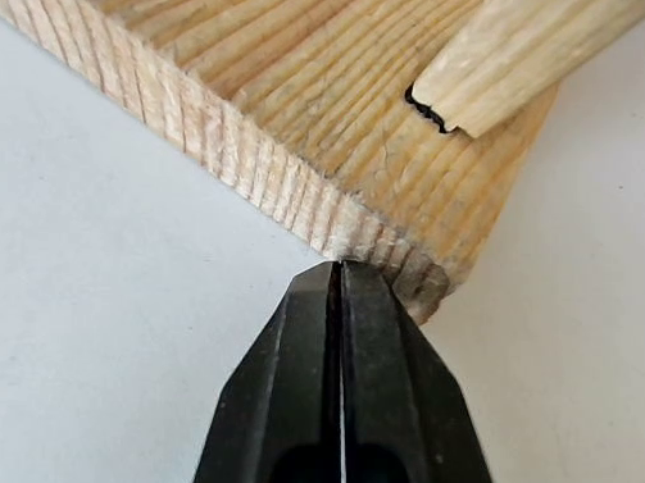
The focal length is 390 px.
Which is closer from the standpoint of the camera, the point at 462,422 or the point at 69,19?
the point at 462,422

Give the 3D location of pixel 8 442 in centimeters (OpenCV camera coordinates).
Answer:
(-6.1, 3.9, 7.6)

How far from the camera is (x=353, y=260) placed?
9.3cm

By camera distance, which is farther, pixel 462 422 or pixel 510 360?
pixel 510 360

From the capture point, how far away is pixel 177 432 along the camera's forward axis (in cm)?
8.2

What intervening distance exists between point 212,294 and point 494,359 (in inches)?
3.10

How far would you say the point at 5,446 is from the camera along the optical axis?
0.247ft

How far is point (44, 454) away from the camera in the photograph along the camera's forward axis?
0.076 metres

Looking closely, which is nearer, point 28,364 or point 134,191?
point 28,364

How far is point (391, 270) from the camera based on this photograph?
0.291 ft

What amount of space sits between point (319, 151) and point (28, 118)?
79mm

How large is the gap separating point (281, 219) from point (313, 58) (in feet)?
0.130

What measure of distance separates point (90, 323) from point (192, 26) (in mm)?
70

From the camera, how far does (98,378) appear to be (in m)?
0.083

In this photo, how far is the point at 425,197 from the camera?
0.087 m

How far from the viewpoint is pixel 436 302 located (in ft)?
0.300

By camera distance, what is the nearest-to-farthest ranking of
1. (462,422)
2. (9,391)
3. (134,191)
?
(462,422), (9,391), (134,191)

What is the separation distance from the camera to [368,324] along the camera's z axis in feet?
0.220

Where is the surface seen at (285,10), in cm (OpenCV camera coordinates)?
(-0.9, -5.6, 9.7)

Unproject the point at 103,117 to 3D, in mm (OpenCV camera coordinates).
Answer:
(-60, -34, 108)

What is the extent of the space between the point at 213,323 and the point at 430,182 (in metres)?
0.061

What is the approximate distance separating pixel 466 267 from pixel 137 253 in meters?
0.078

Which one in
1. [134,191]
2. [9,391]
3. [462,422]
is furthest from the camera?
[134,191]
